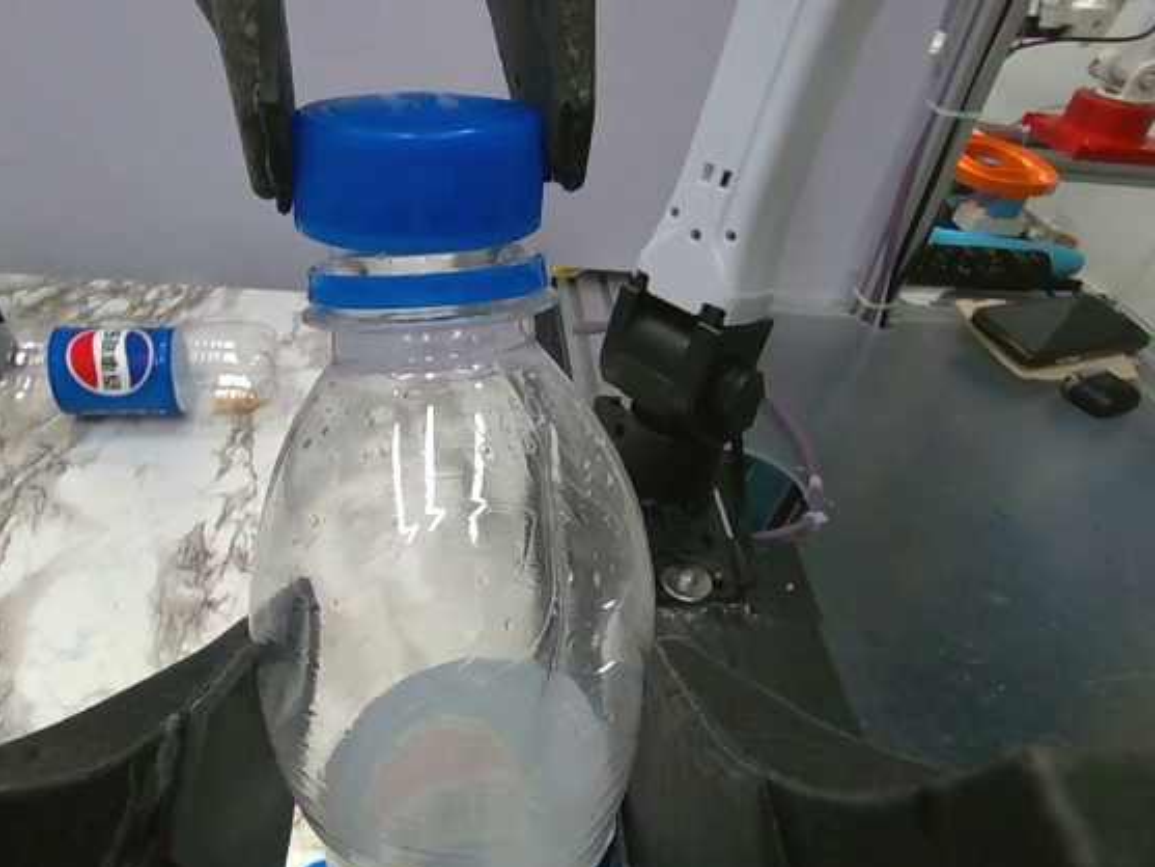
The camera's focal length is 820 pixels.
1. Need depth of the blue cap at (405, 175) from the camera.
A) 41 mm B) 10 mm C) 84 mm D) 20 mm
C) 84 mm
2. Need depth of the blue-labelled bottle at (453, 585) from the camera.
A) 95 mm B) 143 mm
A) 95 mm
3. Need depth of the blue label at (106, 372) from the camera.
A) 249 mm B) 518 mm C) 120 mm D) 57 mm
B) 518 mm
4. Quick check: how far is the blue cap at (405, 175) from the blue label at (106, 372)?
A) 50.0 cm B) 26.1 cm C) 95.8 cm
A) 50.0 cm
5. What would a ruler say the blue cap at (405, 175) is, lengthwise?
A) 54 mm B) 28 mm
B) 28 mm
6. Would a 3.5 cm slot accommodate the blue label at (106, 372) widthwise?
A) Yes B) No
B) No
